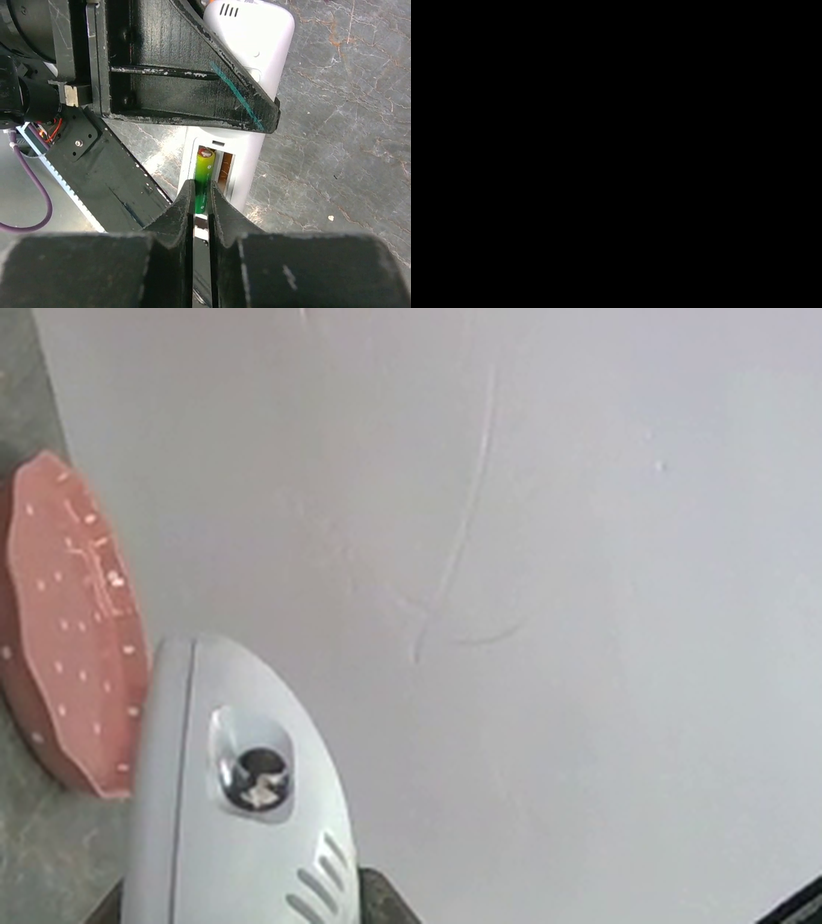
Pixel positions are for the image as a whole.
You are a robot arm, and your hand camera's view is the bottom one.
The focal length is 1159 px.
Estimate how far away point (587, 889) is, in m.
0.824
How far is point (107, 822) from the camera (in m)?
0.681
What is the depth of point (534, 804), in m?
0.811
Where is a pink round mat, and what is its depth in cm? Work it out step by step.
Position in the image: (63, 624)
Opposite edges: (14, 467), (112, 798)
Span in pixels = √((112 − 14)² + (798 − 467)²) = 345 px
Real span ≈ 18.5 cm
Distance from the camera = focal length × real span ÷ span in pixels = 1159 × 18.5 ÷ 345 = 62.1 cm
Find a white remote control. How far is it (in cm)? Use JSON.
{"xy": [231, 781], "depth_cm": 9.5}
